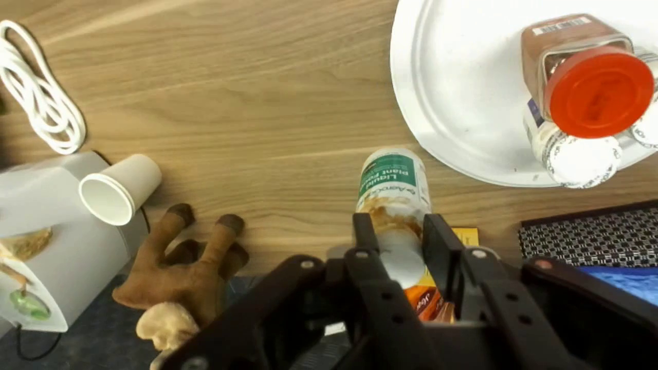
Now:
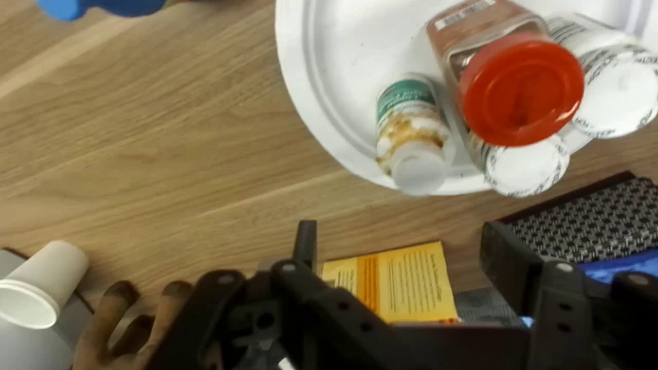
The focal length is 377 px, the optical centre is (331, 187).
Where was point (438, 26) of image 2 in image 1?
[535, 32]
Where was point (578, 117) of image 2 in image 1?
[638, 127]
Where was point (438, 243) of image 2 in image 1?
[474, 230]
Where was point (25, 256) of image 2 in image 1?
[110, 162]
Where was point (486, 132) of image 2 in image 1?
[564, 121]
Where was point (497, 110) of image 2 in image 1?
[578, 103]
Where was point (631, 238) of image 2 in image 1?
[652, 253]
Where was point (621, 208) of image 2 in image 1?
[649, 227]
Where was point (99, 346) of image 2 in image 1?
[159, 251]
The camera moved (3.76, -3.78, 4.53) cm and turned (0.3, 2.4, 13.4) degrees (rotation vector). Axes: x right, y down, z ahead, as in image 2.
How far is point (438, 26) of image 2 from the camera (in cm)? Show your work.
In image 1: (535, 32)
Lens distortion: small
Corrected for the turn = (535, 32) rotated by (-0.3, -2.4, -13.4) degrees = (475, -3)
Shift in x = 475 - 438 = 37 px
Pixels from centre = 475 - 331 = 144 px
Depth = (focal length × move right - pixels from centre × move ahead) / shift = (377 × 3.76 - 144 × 4.53) / 37 = (1417.52 - 652.32) / 37 = 765.2 / 37 = 20.7 cm
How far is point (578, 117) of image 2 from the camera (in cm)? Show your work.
In image 1: (638, 127)
Lens distortion: small
Corrected for the turn = (638, 127) rotated by (-0.3, -2.4, -13.4) degrees = (591, 65)
Shift in y = 65 - 117 = -52 px
Pixels from centre = 65 - 187 = -122 px
Depth = (focal length × move down - pixels from centre × move ahead) / shift = (377 × (-3.78) - (-122) × 4.53) / (-52) = (-1425.06 - (-552.66)) / (-52) = -872.4 / (-52) = 16.8 cm
